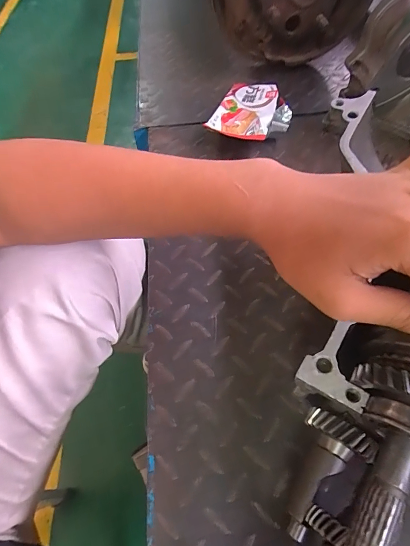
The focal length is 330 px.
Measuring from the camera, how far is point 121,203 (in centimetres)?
25.9

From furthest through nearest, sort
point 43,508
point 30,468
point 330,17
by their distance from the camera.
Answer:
point 43,508 → point 330,17 → point 30,468

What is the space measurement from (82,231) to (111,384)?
0.798 m

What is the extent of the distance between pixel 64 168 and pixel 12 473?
0.323 m

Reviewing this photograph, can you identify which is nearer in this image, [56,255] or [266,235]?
[266,235]

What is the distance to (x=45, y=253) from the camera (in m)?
0.293

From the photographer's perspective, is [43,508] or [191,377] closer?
[191,377]

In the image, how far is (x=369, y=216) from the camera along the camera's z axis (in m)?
0.175

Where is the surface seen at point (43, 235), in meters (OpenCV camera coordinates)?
(-0.134, -0.031, 0.276)

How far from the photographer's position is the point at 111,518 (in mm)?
814

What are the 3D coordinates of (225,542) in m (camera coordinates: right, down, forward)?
(0.016, 0.206, 0.254)

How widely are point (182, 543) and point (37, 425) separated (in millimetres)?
185

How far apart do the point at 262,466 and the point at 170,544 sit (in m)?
0.091

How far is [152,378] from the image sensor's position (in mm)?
318

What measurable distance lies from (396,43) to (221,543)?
0.561 m

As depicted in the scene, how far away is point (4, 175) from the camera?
25.4cm

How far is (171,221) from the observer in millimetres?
256

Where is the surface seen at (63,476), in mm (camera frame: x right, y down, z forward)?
(-366, 526, 863)

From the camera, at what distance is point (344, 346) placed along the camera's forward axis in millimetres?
228

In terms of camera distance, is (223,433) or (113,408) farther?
(113,408)

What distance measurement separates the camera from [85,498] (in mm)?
841

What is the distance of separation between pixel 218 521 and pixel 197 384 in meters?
0.106

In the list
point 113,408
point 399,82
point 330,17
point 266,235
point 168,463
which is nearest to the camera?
point 266,235
